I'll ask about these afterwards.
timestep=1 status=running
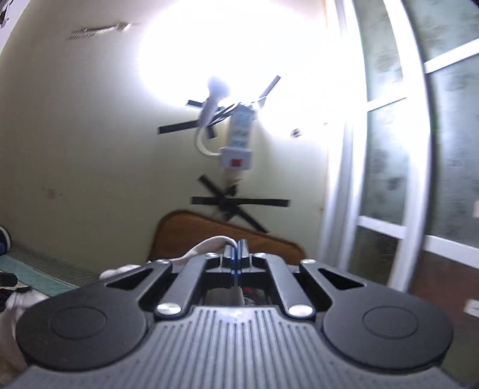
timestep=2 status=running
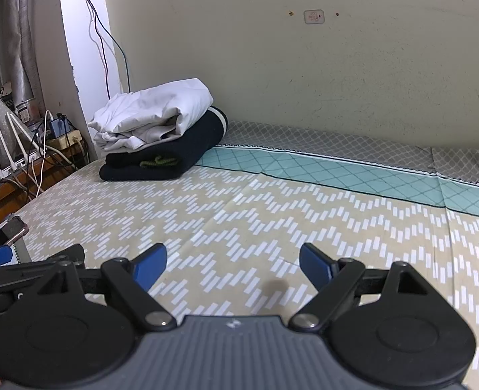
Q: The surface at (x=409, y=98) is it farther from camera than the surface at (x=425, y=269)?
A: Yes
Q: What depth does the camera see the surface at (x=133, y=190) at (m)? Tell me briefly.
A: Approximately 0.339 m.
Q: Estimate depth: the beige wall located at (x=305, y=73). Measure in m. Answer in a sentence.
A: I'd say 0.393 m.
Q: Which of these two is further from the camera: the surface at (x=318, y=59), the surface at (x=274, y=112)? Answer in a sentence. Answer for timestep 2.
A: I think the surface at (x=274, y=112).
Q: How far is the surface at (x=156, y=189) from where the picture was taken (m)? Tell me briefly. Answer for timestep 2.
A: Roughly 0.330 m.
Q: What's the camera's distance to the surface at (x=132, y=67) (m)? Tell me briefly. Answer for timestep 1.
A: About 0.573 m.
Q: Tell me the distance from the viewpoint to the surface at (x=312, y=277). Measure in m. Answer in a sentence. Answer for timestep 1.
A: I'd say 0.078 m.
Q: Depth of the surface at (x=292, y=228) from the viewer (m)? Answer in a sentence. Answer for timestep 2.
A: The depth is 0.222 m.
